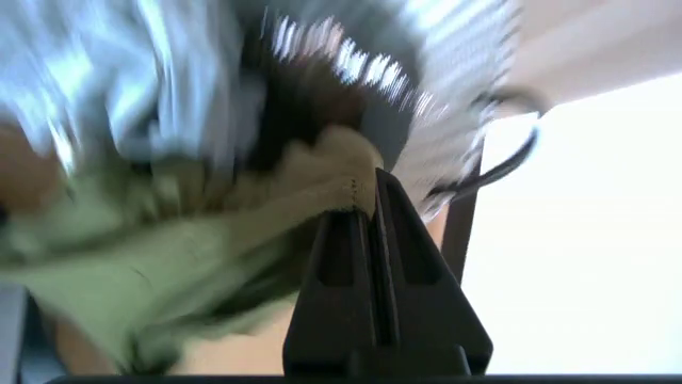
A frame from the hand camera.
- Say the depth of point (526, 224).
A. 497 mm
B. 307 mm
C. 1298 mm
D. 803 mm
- D. 803 mm
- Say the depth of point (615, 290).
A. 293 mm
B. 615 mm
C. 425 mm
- B. 615 mm
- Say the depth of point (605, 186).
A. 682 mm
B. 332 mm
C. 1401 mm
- A. 682 mm
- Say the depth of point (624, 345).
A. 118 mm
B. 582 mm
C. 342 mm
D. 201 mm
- B. 582 mm
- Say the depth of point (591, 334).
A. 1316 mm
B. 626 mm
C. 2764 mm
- B. 626 mm
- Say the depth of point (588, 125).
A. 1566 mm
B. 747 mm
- B. 747 mm
